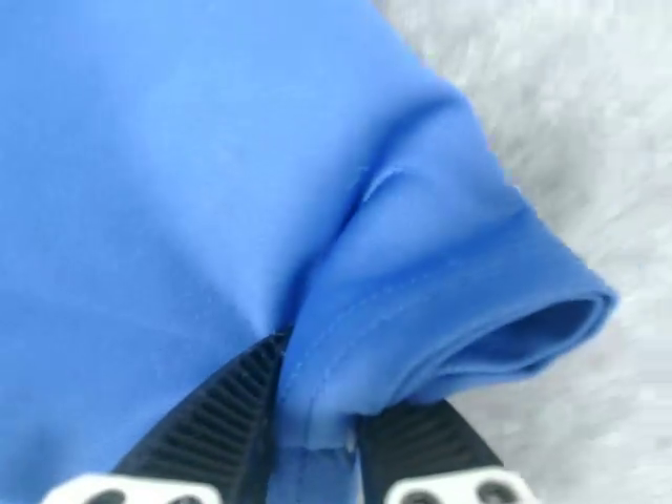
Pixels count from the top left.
As far as I can tell, point [533, 161] is 163mm from the camera.
Measured point to point, point [366, 398] and point [533, 161] are 107mm apart.
The camera depth at point [366, 398] is 99mm.
From the lens, point [515, 161] is about 161mm away.
In camera coordinates, point [564, 65] has a depth of 154mm.
Point [509, 417] appears at a camera distance of 197mm.
The z-distance from the camera to point [631, 126] is 168mm.
Point [538, 387] lies at roughly 196mm from the camera.
